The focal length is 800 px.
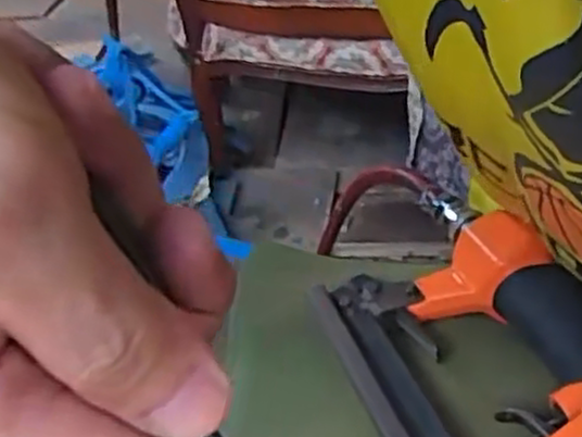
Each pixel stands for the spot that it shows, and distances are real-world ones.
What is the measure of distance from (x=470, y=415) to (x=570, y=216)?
117mm

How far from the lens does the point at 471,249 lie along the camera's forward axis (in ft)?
1.379

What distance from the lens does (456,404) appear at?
14.46 inches

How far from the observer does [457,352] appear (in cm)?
40.0

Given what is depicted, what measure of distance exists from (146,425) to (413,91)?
1.482 meters

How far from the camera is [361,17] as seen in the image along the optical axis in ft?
5.420

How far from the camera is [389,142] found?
2.266 metres

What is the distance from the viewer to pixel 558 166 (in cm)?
26.6

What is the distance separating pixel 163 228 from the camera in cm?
17.8

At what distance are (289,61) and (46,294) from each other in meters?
1.581

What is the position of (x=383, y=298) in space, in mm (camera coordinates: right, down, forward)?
(51, 43, 427)

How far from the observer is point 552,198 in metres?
0.292

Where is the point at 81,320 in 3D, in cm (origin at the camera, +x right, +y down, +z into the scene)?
(-3.6, 1.8, 14.7)

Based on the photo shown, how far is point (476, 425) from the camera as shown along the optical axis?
357 millimetres

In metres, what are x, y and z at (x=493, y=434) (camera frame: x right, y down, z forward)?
(0.092, 0.097, 0.352)
